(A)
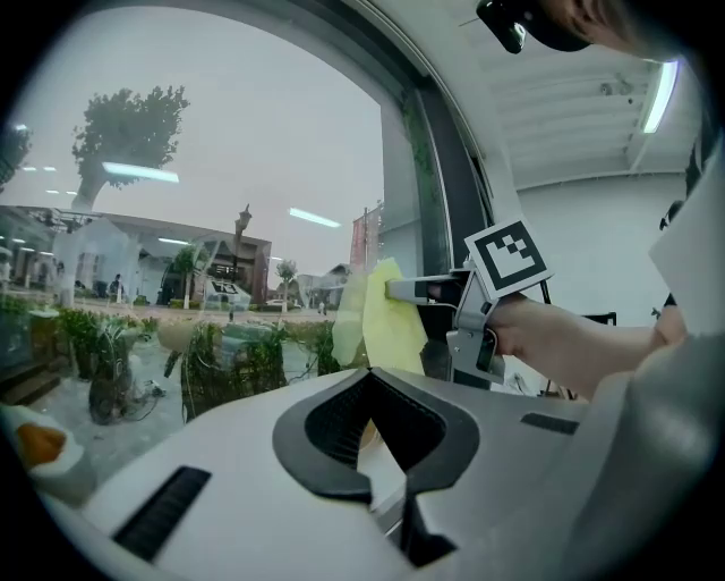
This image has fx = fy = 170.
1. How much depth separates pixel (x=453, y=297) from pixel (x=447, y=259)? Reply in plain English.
By about 14.4 inches.
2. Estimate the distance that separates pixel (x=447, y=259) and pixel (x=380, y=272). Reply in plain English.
Close to 15.9 inches.
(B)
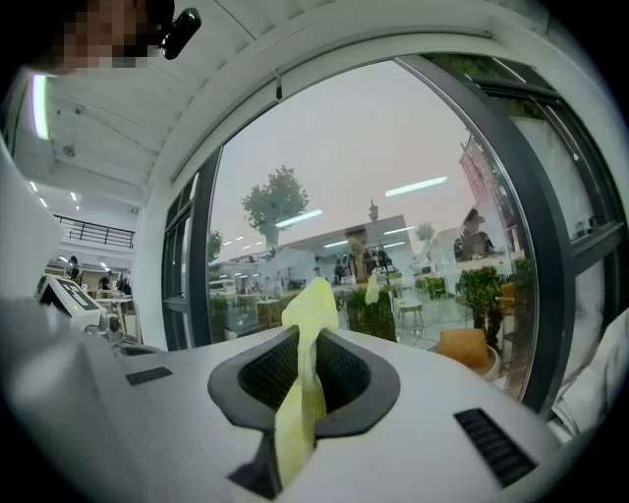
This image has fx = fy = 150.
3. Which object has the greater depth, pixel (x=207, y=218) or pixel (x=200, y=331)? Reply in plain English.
Pixel (x=207, y=218) is farther.
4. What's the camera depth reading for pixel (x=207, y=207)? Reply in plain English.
I'd estimate 38.2 inches.
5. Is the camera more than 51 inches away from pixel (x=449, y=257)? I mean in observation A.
no
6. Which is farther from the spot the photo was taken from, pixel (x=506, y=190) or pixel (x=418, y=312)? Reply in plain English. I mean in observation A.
It would be pixel (x=506, y=190).
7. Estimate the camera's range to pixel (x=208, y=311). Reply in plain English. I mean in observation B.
About 33.4 inches.
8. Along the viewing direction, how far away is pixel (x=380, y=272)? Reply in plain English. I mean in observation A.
Pixel (x=380, y=272) sits about 9.5 inches away.
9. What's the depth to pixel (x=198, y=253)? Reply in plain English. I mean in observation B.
About 33.8 inches from the camera.
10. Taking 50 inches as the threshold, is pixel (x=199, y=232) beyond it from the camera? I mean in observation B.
no
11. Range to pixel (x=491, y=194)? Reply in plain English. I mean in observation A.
I'd estimate 44.9 inches.
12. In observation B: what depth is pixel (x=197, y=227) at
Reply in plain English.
34.5 inches or so.
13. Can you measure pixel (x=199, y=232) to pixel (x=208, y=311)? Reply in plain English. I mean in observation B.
21.8 inches
